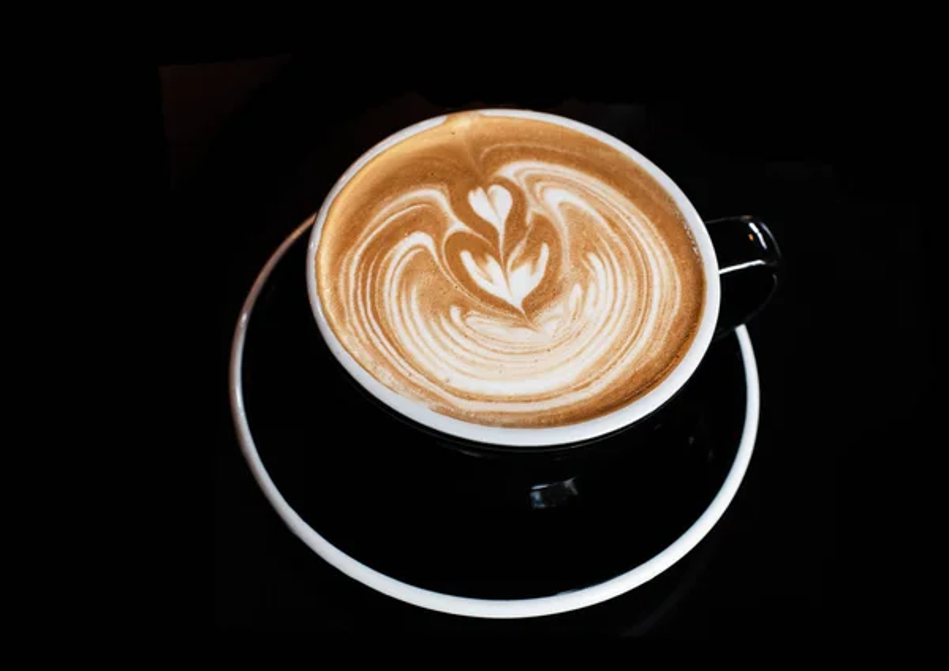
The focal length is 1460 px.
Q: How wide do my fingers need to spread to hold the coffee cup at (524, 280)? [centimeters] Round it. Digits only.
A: 9
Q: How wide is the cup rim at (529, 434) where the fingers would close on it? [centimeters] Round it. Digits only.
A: 10
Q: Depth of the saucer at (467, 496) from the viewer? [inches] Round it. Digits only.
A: 15
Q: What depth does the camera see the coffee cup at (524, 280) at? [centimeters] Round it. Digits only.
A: 40
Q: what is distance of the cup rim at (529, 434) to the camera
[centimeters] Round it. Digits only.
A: 36
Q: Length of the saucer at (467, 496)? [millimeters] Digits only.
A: 131
